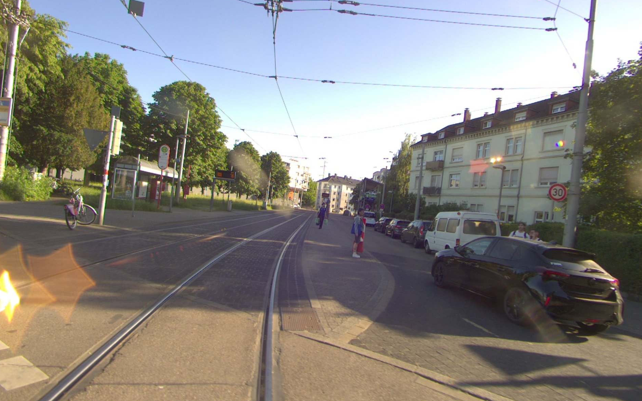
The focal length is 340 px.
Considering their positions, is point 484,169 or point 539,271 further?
point 484,169

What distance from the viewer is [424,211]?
3076 cm

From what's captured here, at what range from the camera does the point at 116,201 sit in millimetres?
18006

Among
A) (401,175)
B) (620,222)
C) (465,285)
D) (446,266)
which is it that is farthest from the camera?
(401,175)

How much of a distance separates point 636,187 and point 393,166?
48.4 meters

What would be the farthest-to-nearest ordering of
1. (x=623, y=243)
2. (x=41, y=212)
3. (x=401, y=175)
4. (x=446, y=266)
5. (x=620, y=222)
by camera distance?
(x=401, y=175), (x=620, y=222), (x=41, y=212), (x=623, y=243), (x=446, y=266)

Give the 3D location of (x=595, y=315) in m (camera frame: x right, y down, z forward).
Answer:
(4.29, 1.73, 5.15)

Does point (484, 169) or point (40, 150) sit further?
point (484, 169)

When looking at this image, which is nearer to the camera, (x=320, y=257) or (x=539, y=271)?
(x=539, y=271)

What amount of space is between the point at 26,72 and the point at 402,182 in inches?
1964

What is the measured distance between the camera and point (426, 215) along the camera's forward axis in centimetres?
2947

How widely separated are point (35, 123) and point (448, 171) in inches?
1748

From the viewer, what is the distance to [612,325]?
5.15 m

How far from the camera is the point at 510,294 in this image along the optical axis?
5970 mm

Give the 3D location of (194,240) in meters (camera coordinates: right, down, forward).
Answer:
(-4.10, 1.27, 10.96)

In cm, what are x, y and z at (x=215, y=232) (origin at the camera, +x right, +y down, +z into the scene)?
(-446, 131, 1420)

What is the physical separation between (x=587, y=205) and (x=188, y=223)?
1776 cm

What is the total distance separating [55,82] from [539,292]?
28.5m

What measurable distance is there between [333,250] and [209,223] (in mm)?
9017

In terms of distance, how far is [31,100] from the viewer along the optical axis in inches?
855

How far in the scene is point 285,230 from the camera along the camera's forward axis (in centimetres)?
2009

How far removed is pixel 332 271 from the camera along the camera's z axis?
830 cm

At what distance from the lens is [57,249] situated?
23.6 feet
